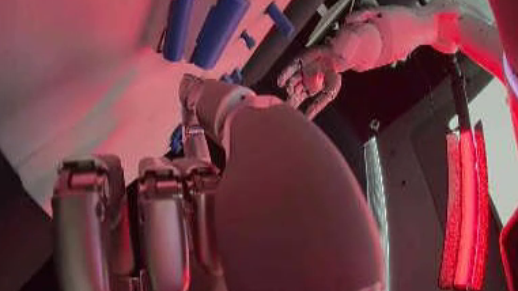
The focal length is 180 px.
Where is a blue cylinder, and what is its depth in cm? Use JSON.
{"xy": [223, 18], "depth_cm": 12.8}
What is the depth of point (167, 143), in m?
0.331
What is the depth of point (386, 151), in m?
2.173
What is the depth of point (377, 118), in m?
2.382
